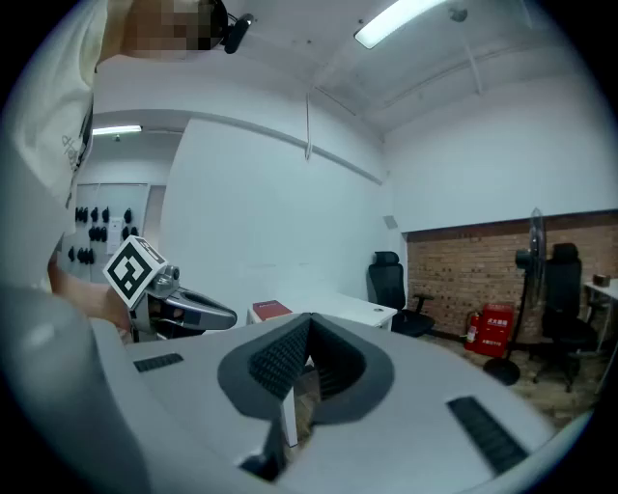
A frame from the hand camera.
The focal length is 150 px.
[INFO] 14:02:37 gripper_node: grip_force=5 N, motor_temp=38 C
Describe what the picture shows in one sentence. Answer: A fisheye view from a gripper with dark jaws shows a room with white walls, a brick section, a white table, black office chairs, a standing fan and a person at the left edge.
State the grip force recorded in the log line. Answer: 5 N
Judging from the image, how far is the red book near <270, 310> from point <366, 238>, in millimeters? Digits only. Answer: 1259
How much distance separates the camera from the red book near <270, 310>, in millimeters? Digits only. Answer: 799
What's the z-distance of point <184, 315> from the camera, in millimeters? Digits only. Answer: 141
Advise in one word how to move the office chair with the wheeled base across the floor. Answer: Roll
